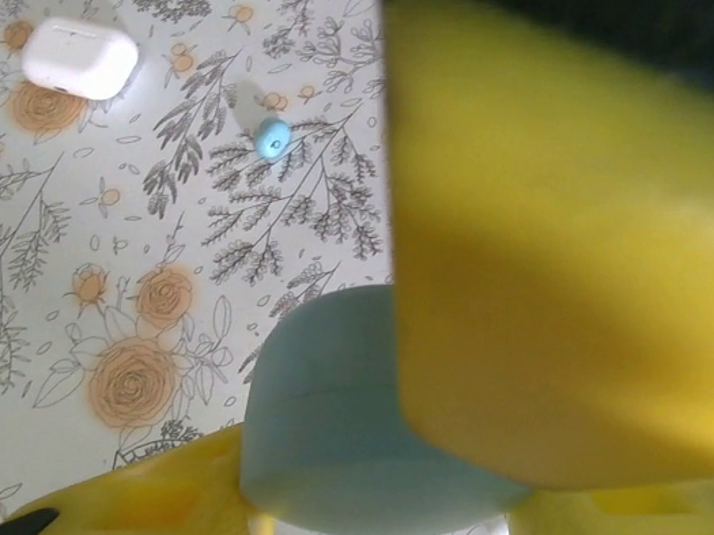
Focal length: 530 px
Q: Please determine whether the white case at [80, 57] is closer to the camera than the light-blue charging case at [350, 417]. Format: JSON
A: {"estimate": false}
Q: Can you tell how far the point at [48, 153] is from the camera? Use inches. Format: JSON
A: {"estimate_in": 11.5}
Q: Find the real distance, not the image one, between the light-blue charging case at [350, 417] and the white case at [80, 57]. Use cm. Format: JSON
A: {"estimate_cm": 29.7}
